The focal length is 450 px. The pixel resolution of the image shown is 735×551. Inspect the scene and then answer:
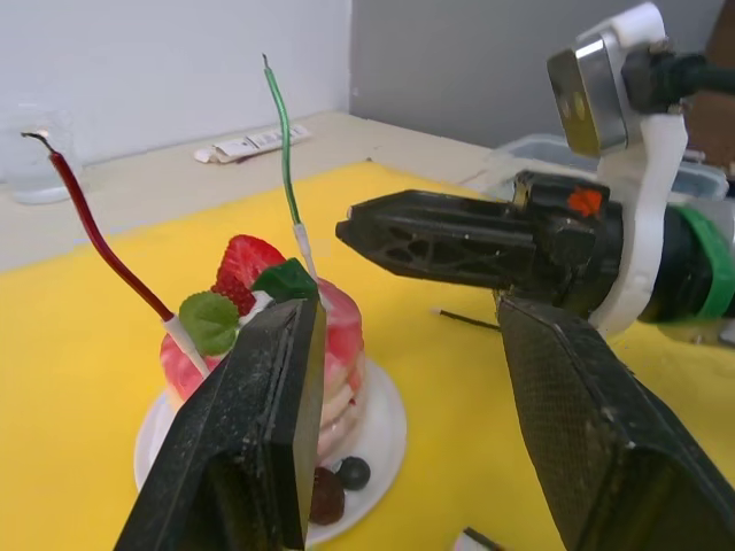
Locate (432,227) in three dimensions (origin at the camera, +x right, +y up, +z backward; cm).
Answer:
(2.2, 1.7, -15.3)

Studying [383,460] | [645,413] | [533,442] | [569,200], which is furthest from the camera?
[383,460]

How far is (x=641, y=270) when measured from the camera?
152mm

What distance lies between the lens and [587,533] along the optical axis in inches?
2.45

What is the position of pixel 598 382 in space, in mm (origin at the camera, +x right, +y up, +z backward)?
(32, -14, -62)

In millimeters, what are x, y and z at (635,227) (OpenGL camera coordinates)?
(91, 17, -151)

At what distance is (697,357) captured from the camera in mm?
268

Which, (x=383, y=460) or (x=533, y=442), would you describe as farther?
(x=383, y=460)

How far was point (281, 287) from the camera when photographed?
6.75 inches

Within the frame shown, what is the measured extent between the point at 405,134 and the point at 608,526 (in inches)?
29.87

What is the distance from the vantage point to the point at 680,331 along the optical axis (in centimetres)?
18.3

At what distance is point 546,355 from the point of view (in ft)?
0.244

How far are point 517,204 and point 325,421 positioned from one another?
0.358 feet

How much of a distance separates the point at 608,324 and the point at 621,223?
0.037m

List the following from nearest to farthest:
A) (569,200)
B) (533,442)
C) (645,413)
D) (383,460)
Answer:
(645,413) < (533,442) < (569,200) < (383,460)

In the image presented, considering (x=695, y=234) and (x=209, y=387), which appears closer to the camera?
(x=209, y=387)

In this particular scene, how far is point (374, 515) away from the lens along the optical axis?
0.606 feet

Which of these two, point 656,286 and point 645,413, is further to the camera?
point 656,286

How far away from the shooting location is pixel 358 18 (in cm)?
83.8

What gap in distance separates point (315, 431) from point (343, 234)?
10.2cm

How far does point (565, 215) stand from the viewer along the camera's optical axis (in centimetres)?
15.2

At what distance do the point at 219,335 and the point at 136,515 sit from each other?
0.111 m
